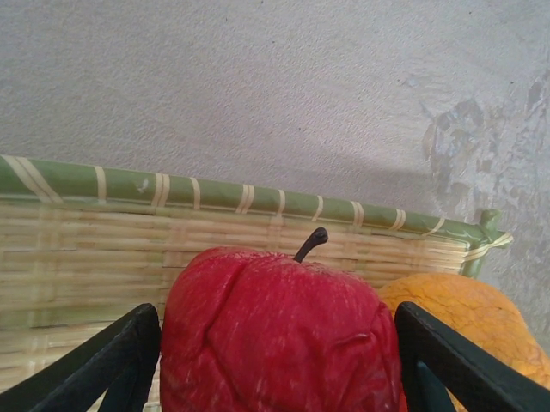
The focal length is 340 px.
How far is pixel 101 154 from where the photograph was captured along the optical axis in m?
0.110

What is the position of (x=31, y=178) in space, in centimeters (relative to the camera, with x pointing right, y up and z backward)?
(-6.1, 0.7, -8.5)

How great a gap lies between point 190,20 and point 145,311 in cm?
10.3

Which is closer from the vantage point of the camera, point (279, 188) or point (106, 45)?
point (106, 45)

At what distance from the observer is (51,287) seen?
0.312 feet

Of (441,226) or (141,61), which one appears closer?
(141,61)

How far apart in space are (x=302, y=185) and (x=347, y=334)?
0.270 feet

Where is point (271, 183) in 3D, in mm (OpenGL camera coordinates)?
(0, 8, -137)

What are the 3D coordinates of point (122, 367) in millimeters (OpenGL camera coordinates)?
(-34, -37, -75)

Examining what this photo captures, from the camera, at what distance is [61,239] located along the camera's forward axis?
0.094 meters

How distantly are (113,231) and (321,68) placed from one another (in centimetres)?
10.9

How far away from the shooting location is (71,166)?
0.090 metres

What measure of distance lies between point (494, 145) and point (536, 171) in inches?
1.92

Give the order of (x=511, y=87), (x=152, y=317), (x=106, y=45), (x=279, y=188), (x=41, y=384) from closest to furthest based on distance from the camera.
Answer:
(x=41, y=384), (x=152, y=317), (x=106, y=45), (x=279, y=188), (x=511, y=87)

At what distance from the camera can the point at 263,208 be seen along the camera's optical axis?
0.403 feet

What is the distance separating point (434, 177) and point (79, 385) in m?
0.177

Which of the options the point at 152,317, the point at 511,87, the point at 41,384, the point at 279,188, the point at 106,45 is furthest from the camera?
the point at 511,87

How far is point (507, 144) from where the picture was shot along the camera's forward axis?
20.8 centimetres

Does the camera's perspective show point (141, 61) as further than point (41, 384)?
Yes

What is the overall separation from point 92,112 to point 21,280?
55 millimetres

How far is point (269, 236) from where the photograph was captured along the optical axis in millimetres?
127

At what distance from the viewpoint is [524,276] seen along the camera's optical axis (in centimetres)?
21.6

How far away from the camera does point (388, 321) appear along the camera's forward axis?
0.077 metres
